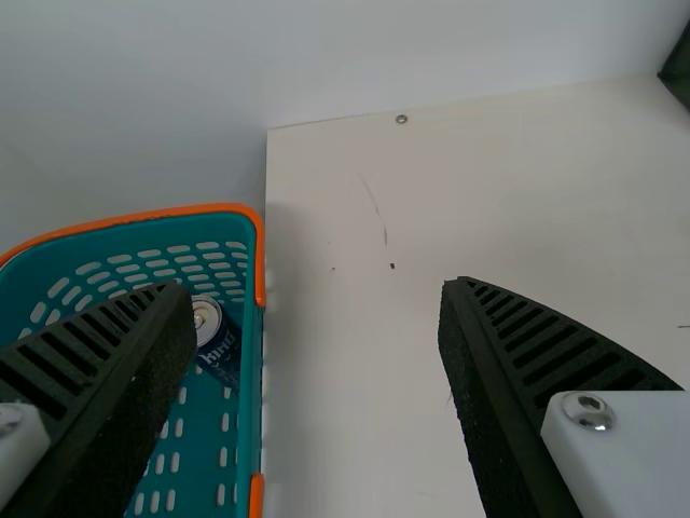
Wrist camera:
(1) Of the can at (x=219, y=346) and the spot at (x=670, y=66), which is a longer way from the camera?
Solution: spot at (x=670, y=66)
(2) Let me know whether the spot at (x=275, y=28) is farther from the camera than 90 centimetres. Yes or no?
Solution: no
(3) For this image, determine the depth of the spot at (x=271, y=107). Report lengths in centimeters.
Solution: 50.6
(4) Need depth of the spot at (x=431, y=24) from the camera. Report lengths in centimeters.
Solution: 43.7
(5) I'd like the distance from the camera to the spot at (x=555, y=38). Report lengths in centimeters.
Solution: 46.1
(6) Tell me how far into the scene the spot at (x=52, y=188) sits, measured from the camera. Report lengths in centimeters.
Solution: 56.9
